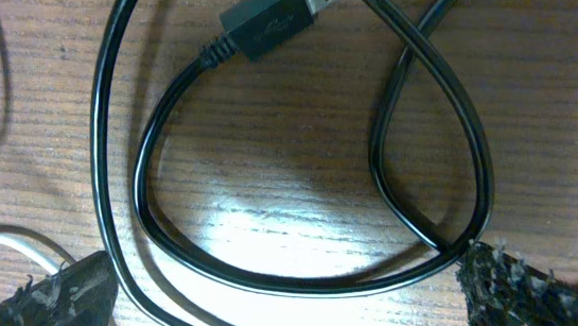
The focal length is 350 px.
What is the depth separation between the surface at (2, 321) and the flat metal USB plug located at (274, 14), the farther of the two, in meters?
0.031m.
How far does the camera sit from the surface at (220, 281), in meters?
0.116m.
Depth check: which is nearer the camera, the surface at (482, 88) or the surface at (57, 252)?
The surface at (482, 88).
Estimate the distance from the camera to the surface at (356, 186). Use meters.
0.107m.
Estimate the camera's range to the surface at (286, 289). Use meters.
0.115m.
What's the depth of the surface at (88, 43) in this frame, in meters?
0.104m.
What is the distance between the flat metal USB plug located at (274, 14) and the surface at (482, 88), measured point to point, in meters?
0.062m.
